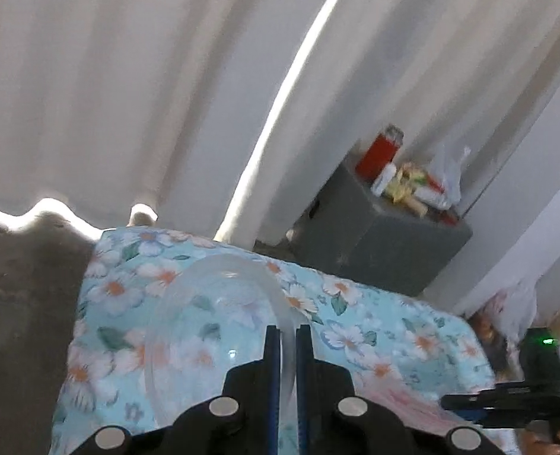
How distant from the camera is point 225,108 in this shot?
974mm

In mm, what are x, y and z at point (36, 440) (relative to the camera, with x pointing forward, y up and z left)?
(528, -424, 504)

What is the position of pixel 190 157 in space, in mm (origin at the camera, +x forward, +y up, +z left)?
(1045, 208, 263)

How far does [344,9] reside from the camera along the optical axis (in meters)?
0.831

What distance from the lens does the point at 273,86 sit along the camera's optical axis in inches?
37.67

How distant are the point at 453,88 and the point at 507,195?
1.655 feet

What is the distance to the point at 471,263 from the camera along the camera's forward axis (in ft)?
4.716

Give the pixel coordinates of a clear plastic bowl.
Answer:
(216,320)

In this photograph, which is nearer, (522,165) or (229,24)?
(229,24)

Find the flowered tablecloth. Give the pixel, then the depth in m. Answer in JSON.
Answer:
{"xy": [121, 296], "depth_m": 0.332}

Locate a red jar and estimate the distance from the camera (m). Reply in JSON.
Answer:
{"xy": [381, 150], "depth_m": 1.134}

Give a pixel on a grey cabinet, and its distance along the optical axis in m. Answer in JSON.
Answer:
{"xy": [381, 238], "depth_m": 1.127}

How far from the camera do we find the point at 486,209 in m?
1.405

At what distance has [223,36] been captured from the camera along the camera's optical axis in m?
0.854

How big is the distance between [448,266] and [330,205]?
0.717 metres

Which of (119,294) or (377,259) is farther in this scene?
(377,259)

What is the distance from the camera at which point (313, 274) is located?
49.4 cm

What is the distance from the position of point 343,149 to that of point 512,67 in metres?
0.837

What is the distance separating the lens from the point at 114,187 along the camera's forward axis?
1.071 m

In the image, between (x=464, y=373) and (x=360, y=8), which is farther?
(x=360, y=8)

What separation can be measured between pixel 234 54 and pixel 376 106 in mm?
450
